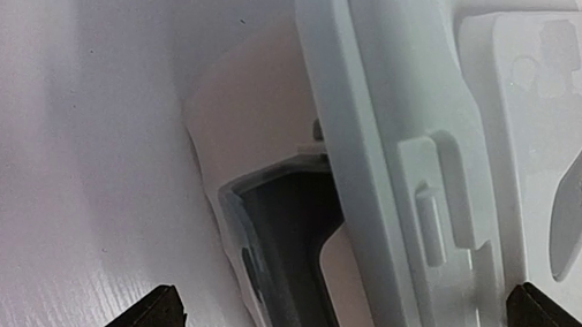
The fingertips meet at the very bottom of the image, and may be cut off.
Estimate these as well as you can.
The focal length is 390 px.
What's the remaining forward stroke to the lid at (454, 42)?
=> 1.8 cm
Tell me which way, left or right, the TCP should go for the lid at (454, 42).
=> right
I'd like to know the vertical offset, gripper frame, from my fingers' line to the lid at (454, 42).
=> up: 6.6 cm
